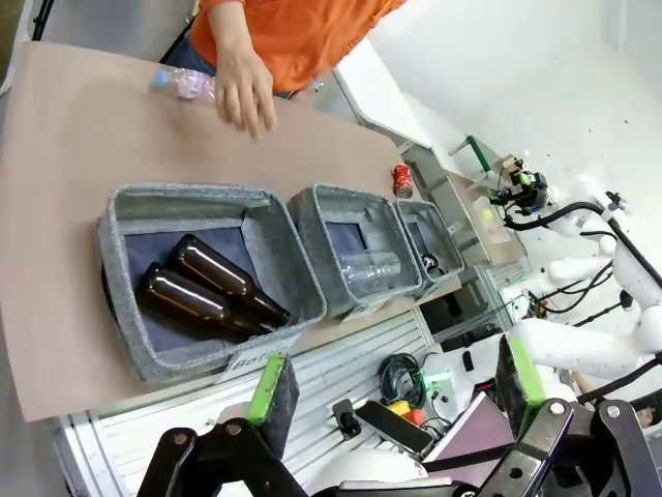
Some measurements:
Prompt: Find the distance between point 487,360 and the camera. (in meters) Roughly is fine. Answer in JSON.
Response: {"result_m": 0.90}

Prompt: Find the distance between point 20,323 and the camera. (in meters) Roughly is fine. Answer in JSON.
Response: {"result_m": 0.30}

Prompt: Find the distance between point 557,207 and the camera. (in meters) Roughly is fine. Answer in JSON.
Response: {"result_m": 0.86}

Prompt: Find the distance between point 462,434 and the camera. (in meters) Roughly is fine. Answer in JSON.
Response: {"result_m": 0.95}

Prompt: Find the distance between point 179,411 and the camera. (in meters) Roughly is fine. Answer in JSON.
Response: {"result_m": 0.53}

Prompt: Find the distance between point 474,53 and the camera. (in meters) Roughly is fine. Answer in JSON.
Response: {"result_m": 2.38}

